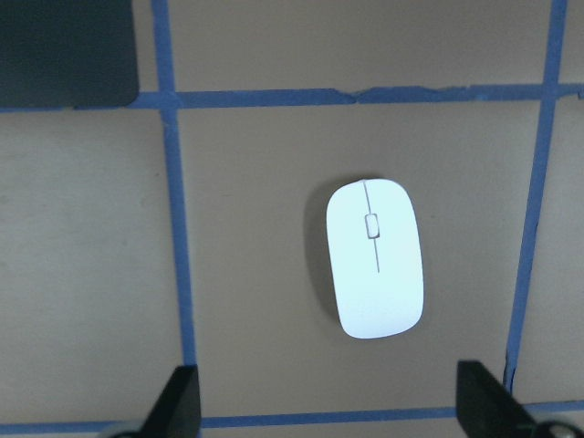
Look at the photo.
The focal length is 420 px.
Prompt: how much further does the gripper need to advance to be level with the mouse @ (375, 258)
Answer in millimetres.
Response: 123mm

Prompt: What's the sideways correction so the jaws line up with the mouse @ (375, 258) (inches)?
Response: 1.6in to the right

